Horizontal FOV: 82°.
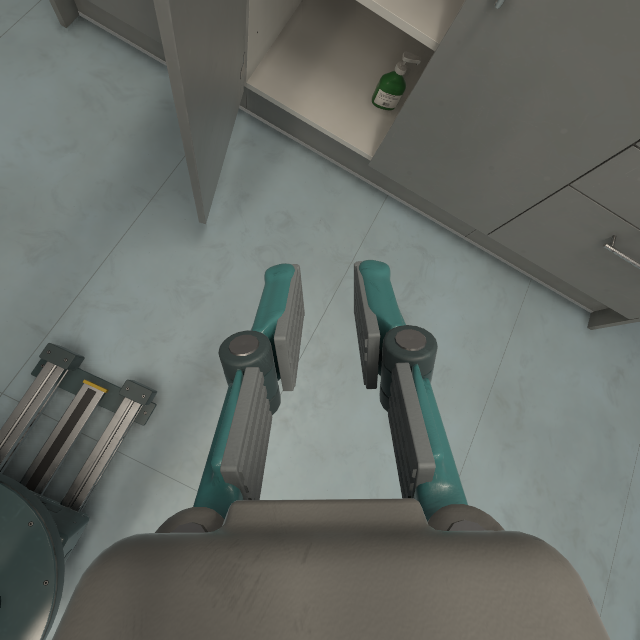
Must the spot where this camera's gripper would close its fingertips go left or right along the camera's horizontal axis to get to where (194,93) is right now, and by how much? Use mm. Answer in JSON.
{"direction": "left", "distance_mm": 198}

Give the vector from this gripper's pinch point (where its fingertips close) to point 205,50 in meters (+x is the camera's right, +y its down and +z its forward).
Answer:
(-0.182, -0.418, 0.435)

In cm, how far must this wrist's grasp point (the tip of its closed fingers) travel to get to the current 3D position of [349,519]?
8.6

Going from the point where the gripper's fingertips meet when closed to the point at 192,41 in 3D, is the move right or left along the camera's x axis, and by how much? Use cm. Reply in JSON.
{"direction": "left", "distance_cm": 17.8}

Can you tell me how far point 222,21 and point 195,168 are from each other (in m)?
0.25

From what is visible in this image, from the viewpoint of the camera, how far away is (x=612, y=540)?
1186 mm

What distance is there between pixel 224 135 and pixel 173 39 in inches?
18.46

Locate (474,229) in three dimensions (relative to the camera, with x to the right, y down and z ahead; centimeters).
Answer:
(51.2, -30.0, 121.3)

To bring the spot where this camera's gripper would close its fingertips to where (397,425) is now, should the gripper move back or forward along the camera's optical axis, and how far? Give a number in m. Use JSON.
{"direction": "back", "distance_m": 0.044}

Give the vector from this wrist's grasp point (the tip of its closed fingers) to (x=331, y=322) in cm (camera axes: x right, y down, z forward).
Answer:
(3.2, 1.1, 97.4)

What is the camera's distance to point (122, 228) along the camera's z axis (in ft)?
3.36

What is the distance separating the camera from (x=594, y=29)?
57.8cm

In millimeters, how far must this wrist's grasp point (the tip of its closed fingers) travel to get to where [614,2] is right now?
755

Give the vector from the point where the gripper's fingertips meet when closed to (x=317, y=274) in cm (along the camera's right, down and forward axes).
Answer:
(-1.1, -13.7, 99.3)

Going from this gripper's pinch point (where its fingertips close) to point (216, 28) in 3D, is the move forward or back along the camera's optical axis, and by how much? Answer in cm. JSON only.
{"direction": "forward", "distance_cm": 46.7}

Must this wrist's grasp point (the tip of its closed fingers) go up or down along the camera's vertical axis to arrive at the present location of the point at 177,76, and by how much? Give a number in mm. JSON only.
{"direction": "up", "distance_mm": 324}

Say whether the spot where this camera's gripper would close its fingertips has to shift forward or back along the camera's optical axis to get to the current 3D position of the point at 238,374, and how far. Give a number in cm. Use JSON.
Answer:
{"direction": "back", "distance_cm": 3.9}

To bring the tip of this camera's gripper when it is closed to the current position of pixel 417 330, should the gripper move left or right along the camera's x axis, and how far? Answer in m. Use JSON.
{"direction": "right", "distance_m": 0.025}

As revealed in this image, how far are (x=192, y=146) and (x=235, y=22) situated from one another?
0.31 metres

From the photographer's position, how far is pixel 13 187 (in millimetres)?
980
